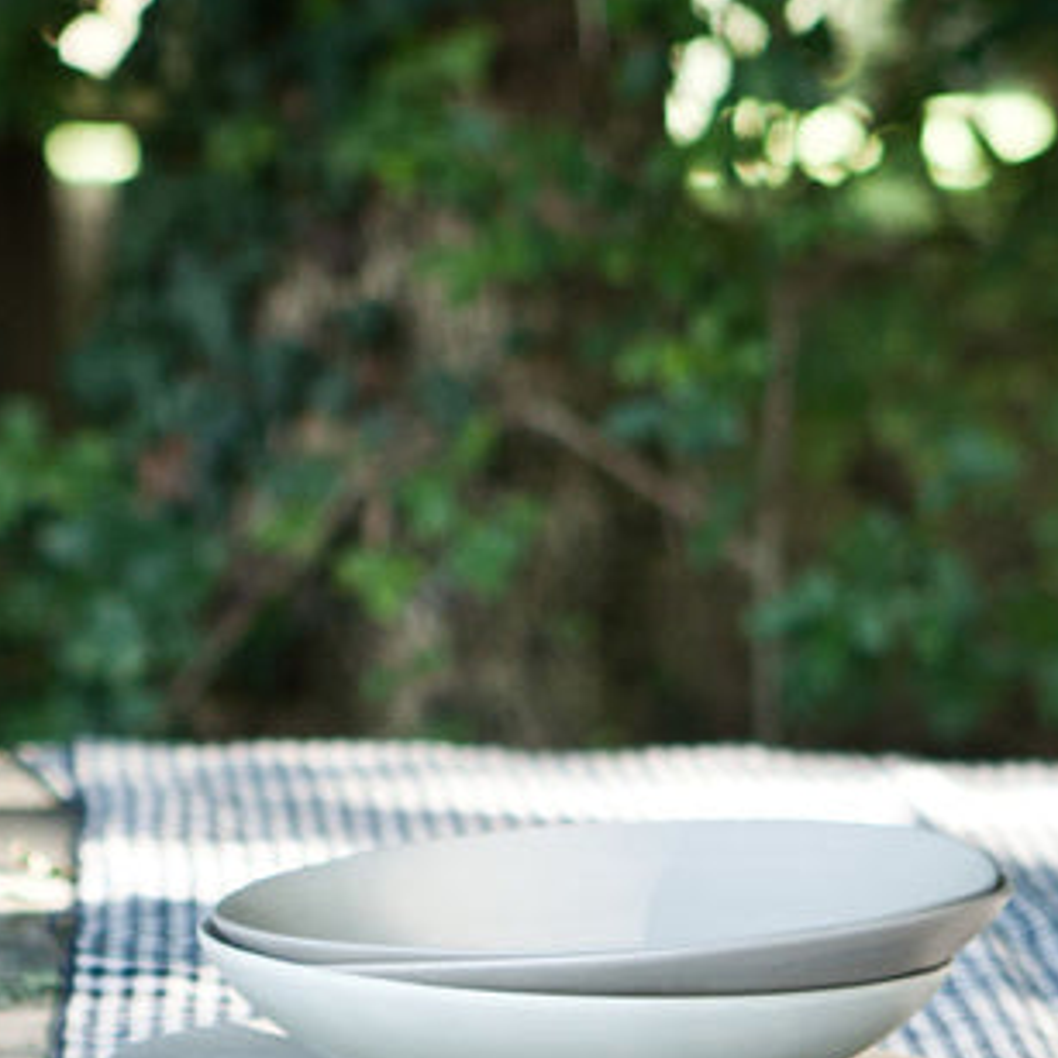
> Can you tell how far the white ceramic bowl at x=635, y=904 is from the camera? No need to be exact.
Approximately 4 feet.
